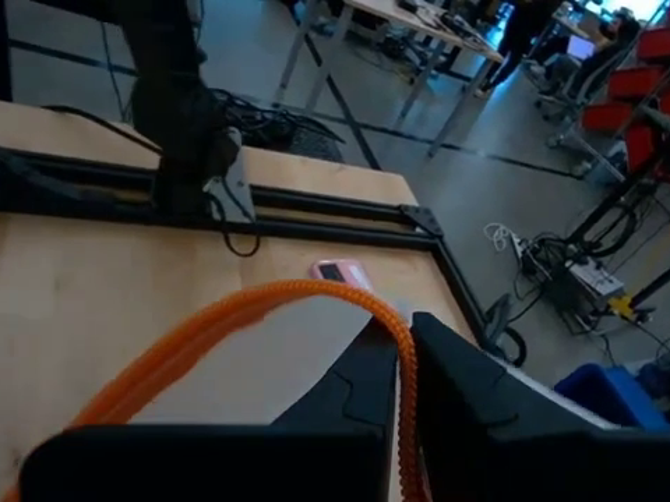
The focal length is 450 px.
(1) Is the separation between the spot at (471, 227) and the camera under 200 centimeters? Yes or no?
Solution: No.
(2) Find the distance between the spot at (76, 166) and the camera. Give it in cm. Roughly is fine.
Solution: Approx. 50 centimeters.
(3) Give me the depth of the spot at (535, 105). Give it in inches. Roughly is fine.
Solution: Approx. 191 inches.
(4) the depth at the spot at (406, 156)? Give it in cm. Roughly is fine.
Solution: Approx. 288 centimeters.
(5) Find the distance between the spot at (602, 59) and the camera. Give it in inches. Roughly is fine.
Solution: Approx. 161 inches.
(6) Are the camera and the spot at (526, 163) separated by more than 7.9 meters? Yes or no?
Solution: No.
